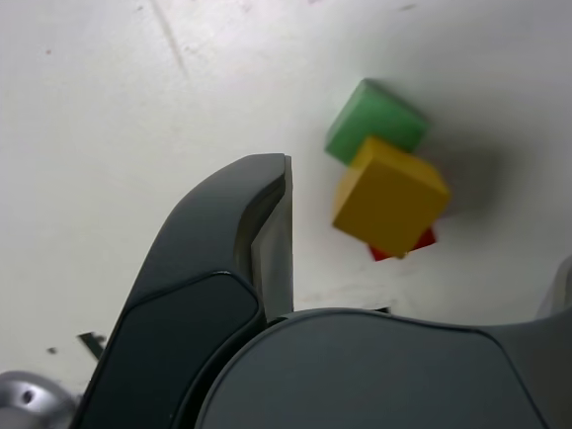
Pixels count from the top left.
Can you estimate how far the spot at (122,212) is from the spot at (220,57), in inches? About 5.6 inches
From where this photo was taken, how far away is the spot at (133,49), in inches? About 9.4 inches
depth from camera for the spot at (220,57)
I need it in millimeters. About 235 millimeters
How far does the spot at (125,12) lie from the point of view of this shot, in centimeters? About 23.0 centimeters
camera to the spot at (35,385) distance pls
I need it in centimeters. About 39.3 centimeters
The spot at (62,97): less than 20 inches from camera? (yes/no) Yes
